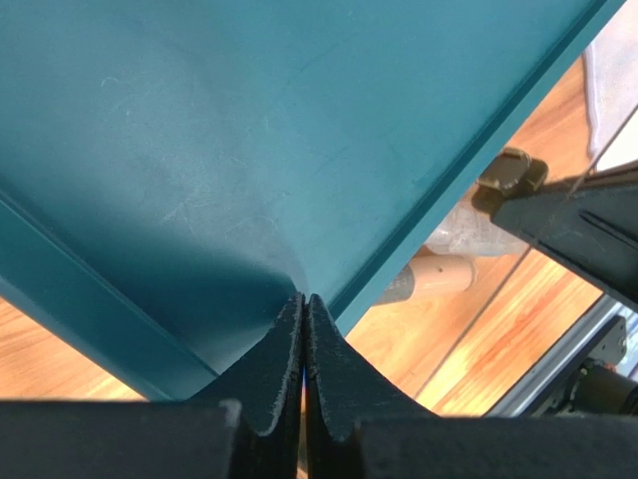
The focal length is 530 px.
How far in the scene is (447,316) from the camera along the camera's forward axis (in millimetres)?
462

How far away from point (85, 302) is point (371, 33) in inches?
3.95

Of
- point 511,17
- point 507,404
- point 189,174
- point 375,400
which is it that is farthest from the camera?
point 507,404

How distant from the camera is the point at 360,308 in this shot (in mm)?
161

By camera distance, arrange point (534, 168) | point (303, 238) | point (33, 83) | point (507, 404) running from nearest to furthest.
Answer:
point (33, 83) → point (303, 238) → point (534, 168) → point (507, 404)

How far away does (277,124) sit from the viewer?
136 mm

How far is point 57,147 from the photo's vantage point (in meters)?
0.108

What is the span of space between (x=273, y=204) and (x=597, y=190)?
160 mm

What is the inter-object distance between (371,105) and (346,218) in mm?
33

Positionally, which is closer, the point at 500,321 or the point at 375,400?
the point at 375,400

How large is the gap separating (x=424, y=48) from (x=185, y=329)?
0.342ft

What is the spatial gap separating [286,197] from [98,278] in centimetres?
5.1

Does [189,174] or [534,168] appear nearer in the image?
[189,174]

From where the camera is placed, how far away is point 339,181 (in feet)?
0.492

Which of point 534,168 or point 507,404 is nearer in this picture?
point 534,168

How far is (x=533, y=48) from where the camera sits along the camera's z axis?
0.181 m

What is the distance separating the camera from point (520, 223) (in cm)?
24.4

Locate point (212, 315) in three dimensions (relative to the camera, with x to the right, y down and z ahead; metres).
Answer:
(-0.027, 0.019, 0.136)

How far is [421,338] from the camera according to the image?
1.472 ft

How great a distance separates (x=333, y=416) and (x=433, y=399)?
43.8 centimetres

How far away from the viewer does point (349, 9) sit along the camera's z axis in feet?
0.459

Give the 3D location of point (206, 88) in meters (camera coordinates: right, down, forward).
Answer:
(-0.026, -0.035, 0.123)

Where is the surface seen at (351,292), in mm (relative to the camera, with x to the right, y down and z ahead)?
(10, 16, 159)
